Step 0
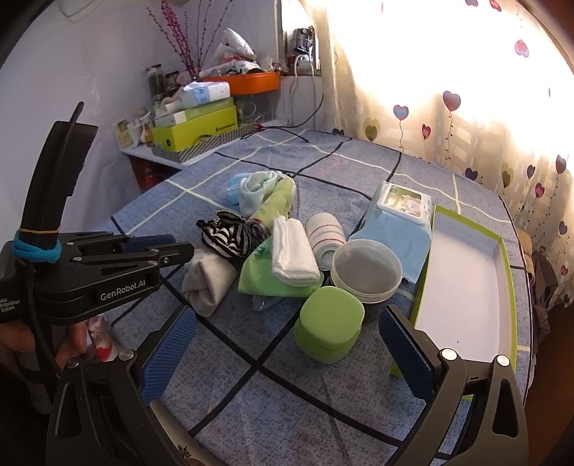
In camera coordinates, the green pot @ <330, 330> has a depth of 15 cm.
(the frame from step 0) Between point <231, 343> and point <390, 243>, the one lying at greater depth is point <390, 243>.
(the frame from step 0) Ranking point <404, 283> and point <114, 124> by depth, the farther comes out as point <114, 124>.
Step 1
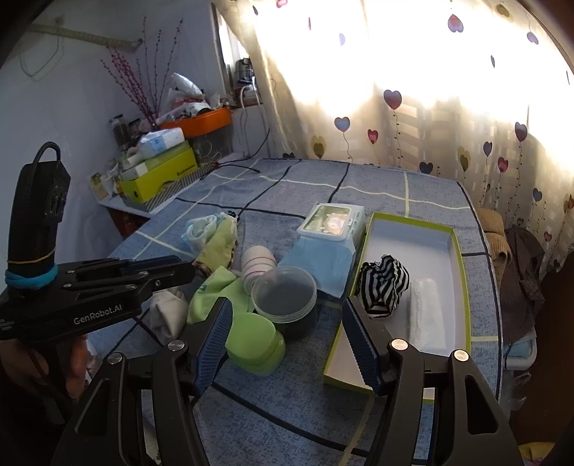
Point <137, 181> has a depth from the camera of 58 cm.
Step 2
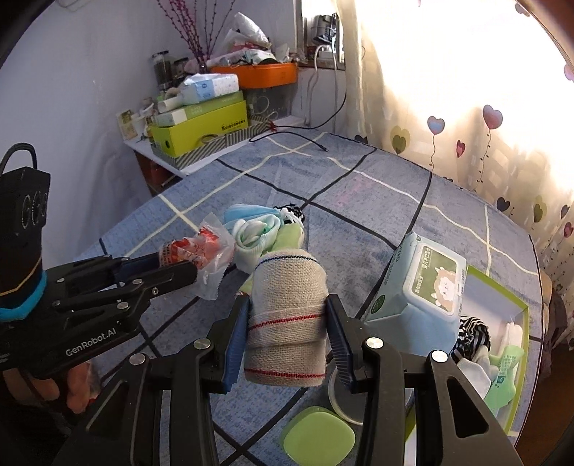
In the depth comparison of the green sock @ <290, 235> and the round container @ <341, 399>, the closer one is the round container.
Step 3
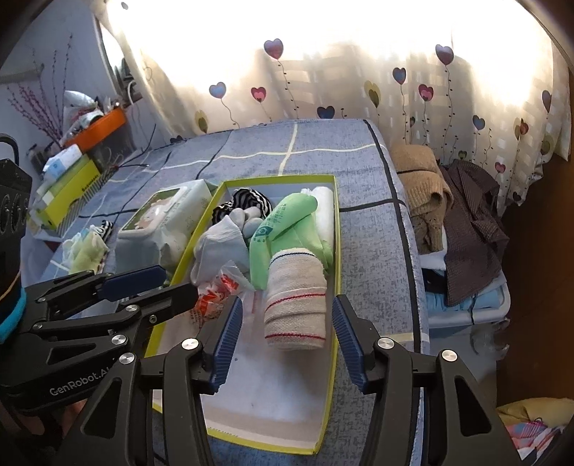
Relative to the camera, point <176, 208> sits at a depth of 23 cm.
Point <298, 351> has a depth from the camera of 16 cm.
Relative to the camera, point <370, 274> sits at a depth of 20 cm.
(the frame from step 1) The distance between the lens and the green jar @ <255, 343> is 19 cm.
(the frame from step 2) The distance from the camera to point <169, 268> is 14 cm.
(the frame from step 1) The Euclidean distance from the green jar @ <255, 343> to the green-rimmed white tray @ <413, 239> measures 31 cm.
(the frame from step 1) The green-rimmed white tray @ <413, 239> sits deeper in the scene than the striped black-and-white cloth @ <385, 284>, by 9 cm.
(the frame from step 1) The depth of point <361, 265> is 28 cm.
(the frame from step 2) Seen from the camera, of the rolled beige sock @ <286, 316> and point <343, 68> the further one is point <343, 68>.
